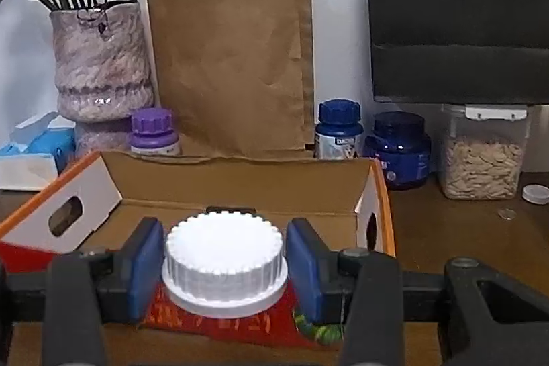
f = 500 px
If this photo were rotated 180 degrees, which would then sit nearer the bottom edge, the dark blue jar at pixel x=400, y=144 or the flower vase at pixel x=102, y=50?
the flower vase
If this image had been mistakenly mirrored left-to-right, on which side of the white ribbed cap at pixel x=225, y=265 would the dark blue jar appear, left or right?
left
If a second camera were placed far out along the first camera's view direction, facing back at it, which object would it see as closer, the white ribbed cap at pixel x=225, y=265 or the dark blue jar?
the dark blue jar
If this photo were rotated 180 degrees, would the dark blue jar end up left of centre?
yes
